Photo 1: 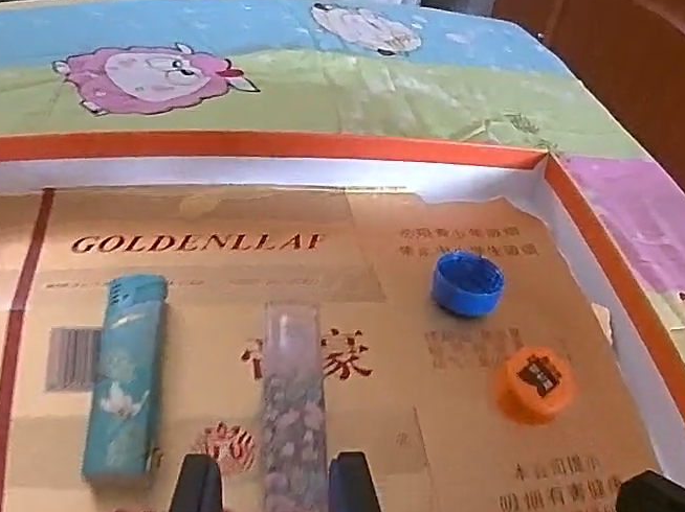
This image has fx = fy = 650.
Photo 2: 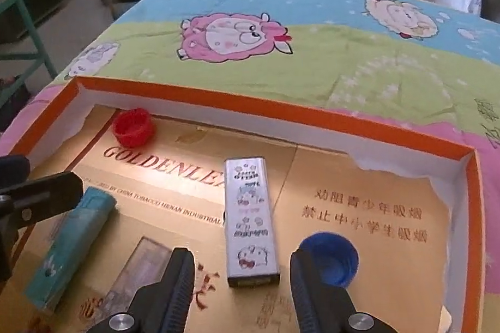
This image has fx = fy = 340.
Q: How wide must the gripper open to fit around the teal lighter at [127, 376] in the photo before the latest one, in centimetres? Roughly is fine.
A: 2 cm
